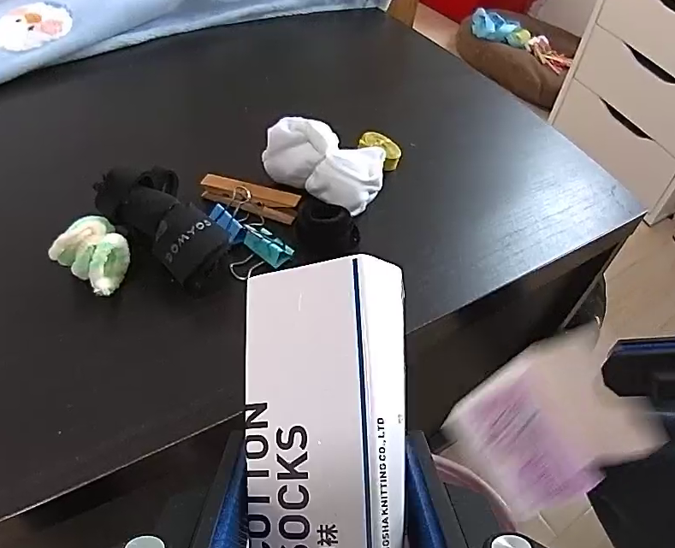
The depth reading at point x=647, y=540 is 30 cm.
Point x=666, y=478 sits 29 cm from the camera.
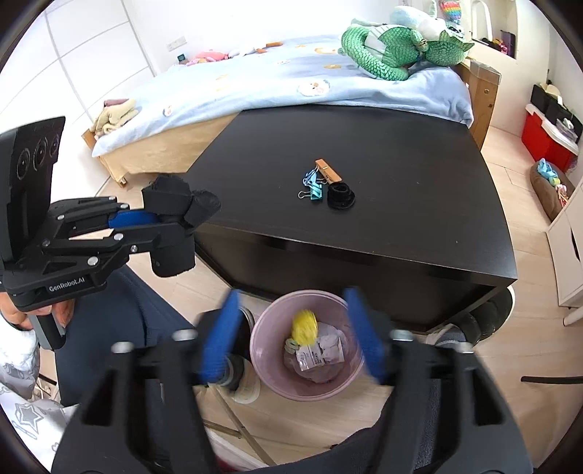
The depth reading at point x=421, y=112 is 40 cm.
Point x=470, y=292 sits 26 cm from the camera.
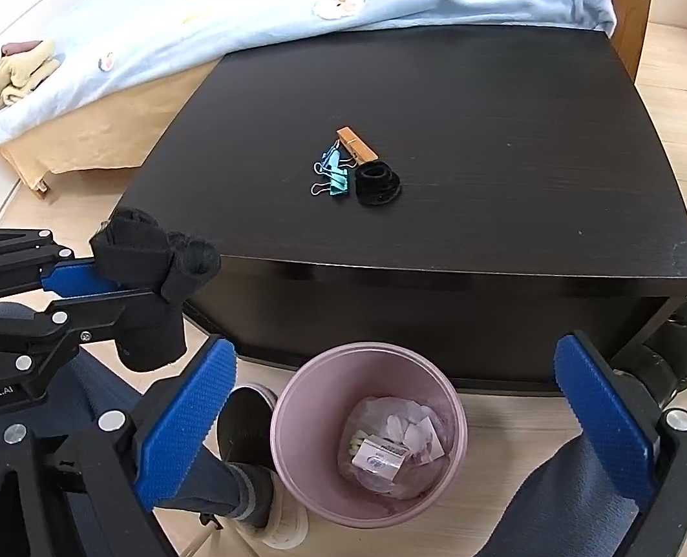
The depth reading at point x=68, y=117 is 80 cm.
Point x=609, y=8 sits 34 cm from the camera.
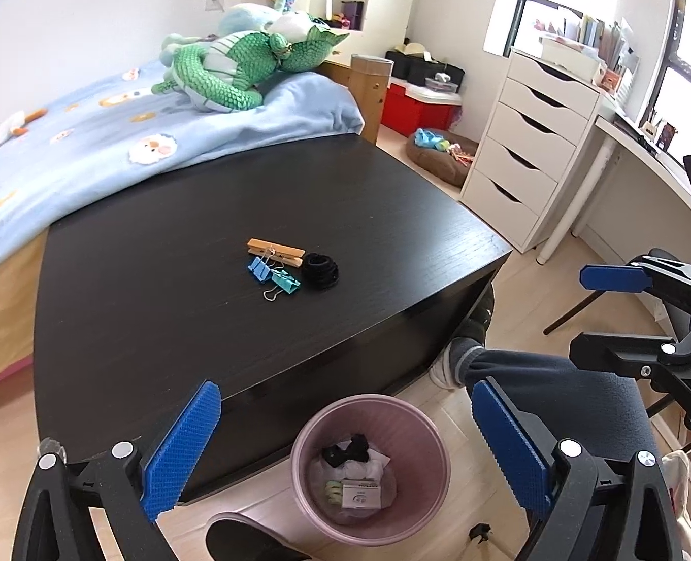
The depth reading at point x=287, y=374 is 24 cm.
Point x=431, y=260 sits 35 cm from the camera.
